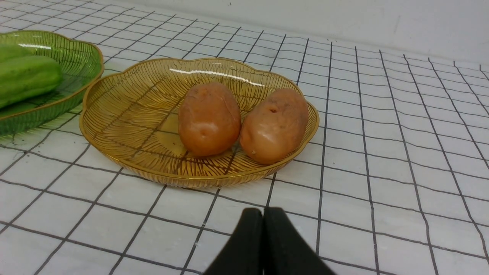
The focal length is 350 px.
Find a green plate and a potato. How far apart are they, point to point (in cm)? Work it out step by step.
Green plate: at (78, 56), depth ≈ 48.0 cm
Potato: at (209, 115), depth ≈ 32.9 cm
Gap in the image plane ≈ 21.9 cm
Depth gap = 48.0 - 32.9 = 15.1 cm
Straight-line distance = √(gap in the image plane² + depth gap²) = √(21.9² + 15.1²) = 26.6 cm
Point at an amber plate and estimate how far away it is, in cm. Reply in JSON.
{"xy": [133, 98], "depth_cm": 42.5}
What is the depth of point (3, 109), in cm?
39.0
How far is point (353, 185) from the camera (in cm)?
35.2
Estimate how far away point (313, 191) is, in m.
0.339
